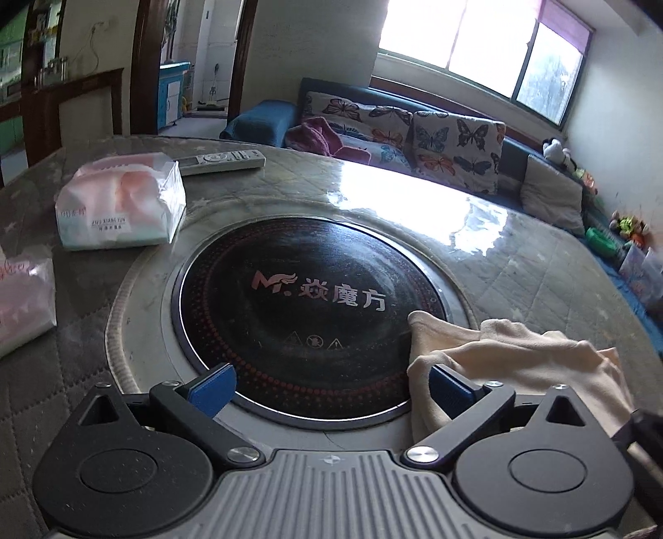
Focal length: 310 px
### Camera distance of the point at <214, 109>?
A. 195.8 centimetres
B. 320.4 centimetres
B

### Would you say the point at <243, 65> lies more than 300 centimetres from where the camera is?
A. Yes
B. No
B

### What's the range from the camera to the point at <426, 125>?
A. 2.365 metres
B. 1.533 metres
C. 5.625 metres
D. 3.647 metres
B

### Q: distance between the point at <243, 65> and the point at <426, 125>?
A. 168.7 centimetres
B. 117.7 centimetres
B

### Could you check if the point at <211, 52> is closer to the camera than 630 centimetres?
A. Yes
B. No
A

